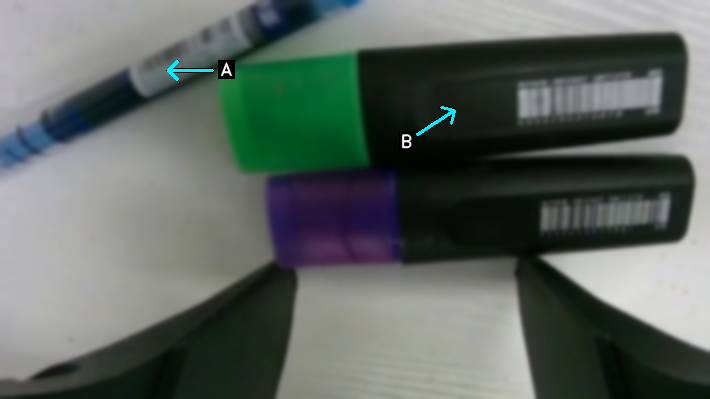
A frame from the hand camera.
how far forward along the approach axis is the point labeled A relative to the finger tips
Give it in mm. Depth-wise, along the approach, the point labeled A lies in front of the fingers by 24 mm.
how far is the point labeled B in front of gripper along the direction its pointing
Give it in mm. The gripper's remaining advance to be level with the point labeled B is 7 mm.
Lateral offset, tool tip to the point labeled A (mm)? Seen from the wrist camera, the point labeled A is offset from the fingertips by 56 mm to the left.
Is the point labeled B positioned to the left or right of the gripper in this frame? For alignment with the point labeled B, the direction of travel is right.
